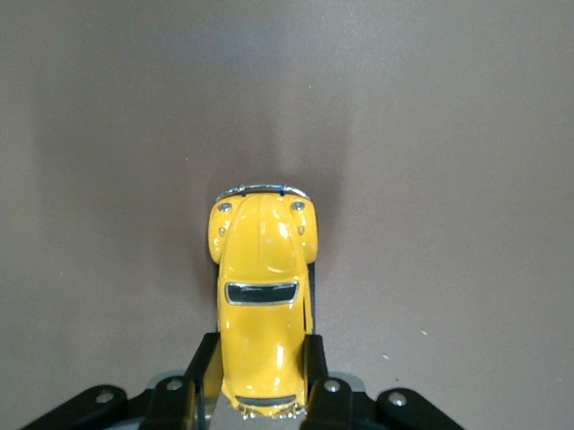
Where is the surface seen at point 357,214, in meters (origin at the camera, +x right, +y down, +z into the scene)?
(0.032, 0.000, 0.172)

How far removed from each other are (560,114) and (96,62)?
0.205 m

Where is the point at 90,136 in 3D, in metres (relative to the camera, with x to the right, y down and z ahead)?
(-0.082, -0.033, 0.158)

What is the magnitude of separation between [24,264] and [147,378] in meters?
0.076

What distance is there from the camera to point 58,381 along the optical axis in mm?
175

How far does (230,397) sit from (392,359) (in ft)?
0.275

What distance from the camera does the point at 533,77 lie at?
0.547 feet

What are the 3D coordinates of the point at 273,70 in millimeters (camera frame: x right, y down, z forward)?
(-6, -61, 159)

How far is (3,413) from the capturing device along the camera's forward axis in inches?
6.91

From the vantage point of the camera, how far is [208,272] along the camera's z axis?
172 mm

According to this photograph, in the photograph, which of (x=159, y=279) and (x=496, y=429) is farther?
(x=496, y=429)

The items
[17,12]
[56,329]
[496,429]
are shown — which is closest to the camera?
[17,12]

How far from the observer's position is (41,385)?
0.573ft

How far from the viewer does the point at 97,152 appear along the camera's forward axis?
159 millimetres

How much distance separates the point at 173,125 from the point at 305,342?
10.5cm

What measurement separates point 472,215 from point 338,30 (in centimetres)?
10.3

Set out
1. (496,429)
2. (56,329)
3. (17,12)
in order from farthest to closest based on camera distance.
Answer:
(496,429)
(56,329)
(17,12)

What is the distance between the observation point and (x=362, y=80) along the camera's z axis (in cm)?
16.2

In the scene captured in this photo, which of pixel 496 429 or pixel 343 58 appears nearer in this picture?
pixel 343 58

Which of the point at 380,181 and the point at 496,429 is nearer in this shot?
the point at 380,181

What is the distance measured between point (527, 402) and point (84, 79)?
26.5 cm

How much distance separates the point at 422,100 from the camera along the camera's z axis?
0.165 m

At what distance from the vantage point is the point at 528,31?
6.43 inches
